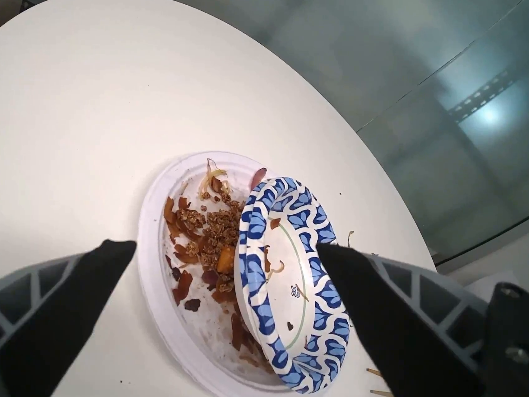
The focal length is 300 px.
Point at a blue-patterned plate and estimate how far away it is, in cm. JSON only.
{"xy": [296, 274], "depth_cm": 32.1}
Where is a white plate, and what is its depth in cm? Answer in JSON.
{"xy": [149, 236], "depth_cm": 23.2}
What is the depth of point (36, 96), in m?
0.258
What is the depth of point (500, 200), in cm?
127.7
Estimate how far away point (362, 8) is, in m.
0.771
